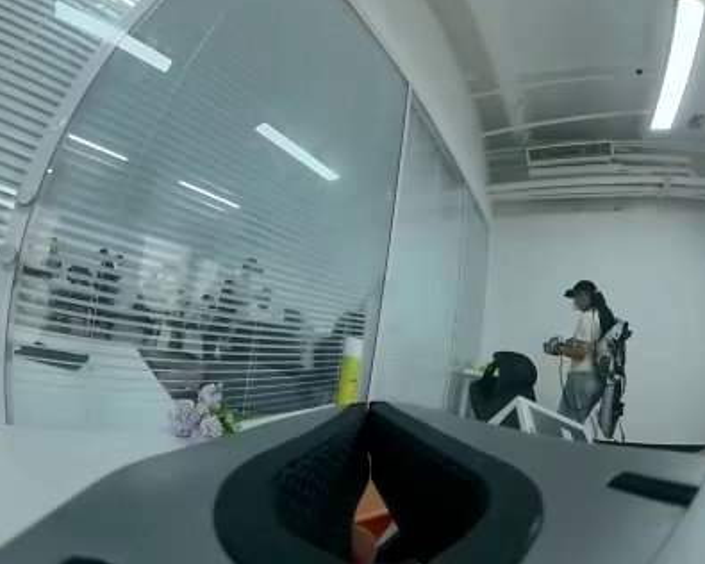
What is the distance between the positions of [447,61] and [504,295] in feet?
7.906

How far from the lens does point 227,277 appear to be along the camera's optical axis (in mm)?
592

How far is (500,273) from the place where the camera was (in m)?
2.875

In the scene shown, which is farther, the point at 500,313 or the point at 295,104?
the point at 500,313

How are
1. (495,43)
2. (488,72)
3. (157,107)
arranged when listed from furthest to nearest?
(488,72) > (495,43) > (157,107)

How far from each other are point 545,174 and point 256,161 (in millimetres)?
2939

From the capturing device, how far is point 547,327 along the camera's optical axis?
252.0 cm

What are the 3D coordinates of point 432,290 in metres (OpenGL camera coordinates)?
(0.468, -0.048, -1.530)

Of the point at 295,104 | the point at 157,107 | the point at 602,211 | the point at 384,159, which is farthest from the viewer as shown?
the point at 602,211

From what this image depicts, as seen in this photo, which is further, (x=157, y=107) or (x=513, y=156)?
(x=513, y=156)

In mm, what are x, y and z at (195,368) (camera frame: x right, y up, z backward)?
(-348, -193, -538)

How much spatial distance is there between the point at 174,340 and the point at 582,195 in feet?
11.632

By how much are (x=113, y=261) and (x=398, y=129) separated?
3.972 feet

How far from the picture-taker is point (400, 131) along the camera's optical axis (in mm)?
1163

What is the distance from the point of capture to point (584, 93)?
1.736 metres

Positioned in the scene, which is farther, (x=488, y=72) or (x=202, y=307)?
(x=488, y=72)

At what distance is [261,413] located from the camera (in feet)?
2.225

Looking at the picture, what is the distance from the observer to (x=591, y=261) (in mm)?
2395

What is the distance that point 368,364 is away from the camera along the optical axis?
1050mm

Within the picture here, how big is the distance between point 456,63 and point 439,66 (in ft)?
1.933

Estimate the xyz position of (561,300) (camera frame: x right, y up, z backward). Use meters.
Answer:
(2.280, -0.215, -2.499)

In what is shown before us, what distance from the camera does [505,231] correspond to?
2949mm

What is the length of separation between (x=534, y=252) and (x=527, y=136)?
1329mm
